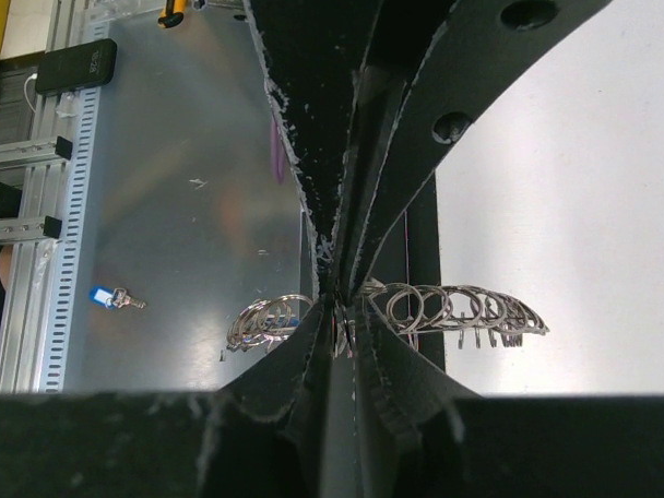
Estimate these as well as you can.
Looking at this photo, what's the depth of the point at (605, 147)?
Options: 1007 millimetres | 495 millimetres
495 millimetres

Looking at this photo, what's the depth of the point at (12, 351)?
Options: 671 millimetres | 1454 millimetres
671 millimetres

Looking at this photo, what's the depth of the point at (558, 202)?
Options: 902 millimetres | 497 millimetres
497 millimetres

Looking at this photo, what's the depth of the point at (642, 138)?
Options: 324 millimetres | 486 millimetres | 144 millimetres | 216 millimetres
486 millimetres

